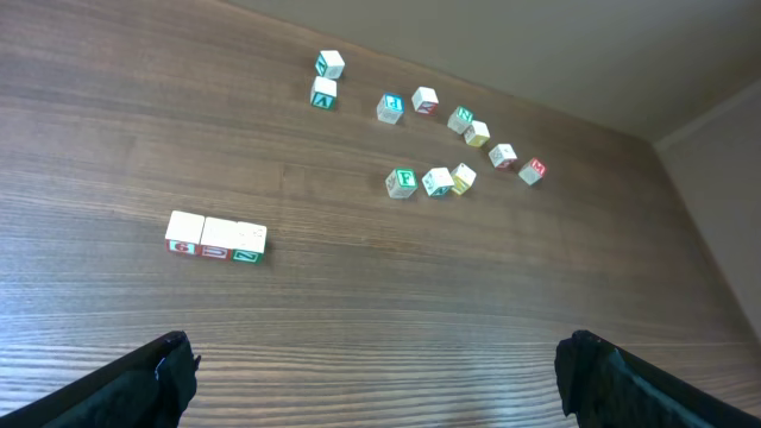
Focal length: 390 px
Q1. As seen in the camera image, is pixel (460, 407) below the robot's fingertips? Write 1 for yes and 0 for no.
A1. 1

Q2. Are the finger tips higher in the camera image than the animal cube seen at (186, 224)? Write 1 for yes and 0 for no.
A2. 0

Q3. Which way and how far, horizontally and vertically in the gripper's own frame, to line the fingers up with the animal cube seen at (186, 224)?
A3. left 188mm, down 98mm

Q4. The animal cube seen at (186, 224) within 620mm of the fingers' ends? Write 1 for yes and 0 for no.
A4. 1

